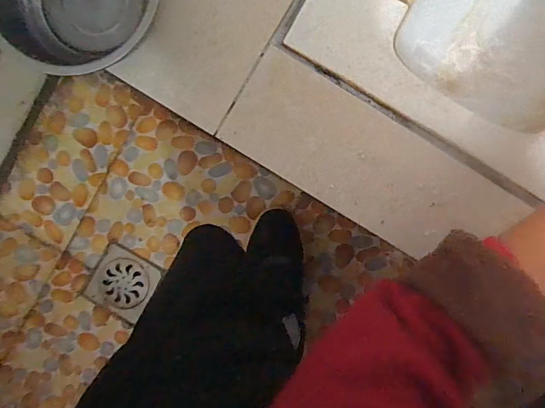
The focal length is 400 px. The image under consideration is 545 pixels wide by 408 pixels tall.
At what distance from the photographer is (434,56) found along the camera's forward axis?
0.484 m

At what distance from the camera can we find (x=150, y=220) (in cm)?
68.8

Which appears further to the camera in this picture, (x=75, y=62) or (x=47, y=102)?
(x=47, y=102)

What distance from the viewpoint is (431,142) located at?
1.415 ft

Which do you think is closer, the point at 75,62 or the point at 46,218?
the point at 75,62

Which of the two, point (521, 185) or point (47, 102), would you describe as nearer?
point (521, 185)

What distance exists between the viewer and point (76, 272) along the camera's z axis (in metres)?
0.722

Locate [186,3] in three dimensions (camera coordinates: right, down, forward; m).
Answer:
(-0.094, -0.220, 0.442)

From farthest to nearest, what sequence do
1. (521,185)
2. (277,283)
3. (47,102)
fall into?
(47,102) → (277,283) → (521,185)

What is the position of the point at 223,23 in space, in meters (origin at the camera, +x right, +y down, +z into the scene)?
(-0.053, -0.201, 0.445)

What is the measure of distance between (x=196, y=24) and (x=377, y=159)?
25.2 centimetres

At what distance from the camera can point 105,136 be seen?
2.202 feet

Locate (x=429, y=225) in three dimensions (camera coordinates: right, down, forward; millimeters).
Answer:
(177, 25, 438)

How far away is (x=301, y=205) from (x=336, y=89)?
247mm

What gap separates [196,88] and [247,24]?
3.57 inches

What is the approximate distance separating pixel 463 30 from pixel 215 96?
32.3 cm

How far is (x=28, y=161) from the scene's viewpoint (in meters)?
0.679

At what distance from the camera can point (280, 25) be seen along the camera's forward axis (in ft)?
1.449

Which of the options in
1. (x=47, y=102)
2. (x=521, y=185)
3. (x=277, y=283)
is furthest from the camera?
(x=47, y=102)

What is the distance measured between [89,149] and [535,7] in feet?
2.230

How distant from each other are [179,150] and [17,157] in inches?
10.29

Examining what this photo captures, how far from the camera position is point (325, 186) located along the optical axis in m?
0.452

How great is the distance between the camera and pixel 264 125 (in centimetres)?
45.0
